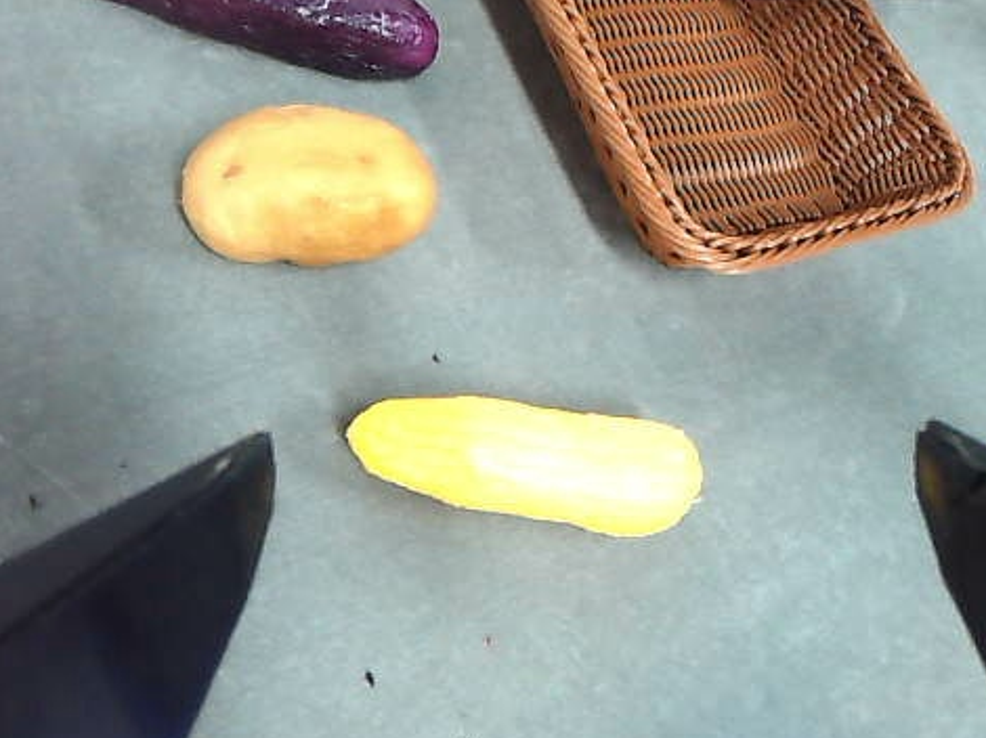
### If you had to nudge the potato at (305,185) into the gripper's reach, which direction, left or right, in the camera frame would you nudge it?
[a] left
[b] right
[b] right

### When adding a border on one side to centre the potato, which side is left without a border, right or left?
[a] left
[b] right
[b] right

